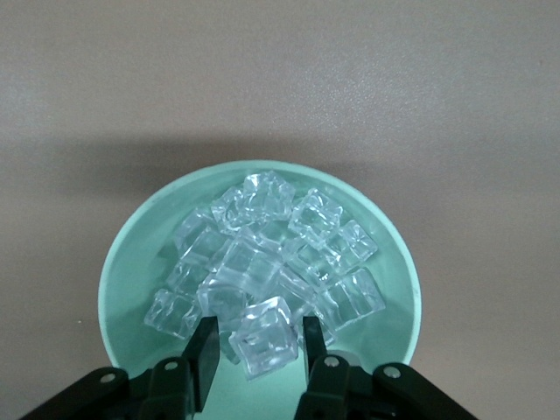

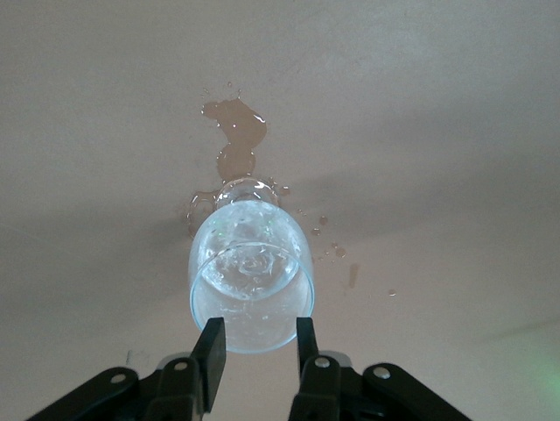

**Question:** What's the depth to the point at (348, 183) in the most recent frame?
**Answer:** The camera is 36.6 centimeters from the point at (348, 183) in the most recent frame.

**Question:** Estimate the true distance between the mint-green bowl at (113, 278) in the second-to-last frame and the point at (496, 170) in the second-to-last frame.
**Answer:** Roughly 19.5 centimeters in a straight line.

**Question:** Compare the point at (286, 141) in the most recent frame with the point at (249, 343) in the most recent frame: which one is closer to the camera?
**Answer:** The nearer one is the point at (249, 343) in the most recent frame.

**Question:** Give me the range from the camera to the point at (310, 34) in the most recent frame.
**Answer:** About 32.6 centimeters from the camera.

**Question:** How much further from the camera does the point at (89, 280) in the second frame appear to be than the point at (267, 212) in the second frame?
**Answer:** Roughly 11.0 centimeters.

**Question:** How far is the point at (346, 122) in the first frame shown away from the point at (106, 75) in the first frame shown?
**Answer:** Straight line: 12.4 centimeters.

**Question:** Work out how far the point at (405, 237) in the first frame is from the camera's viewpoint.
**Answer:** Approximately 18.8 centimeters.

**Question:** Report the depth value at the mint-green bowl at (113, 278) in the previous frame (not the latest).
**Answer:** Roughly 14.1 centimeters.

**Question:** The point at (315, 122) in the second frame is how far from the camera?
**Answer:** Looks like 34.7 centimeters.

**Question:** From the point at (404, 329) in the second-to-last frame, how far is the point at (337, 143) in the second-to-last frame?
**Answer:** About 9.4 centimeters, straight-line.

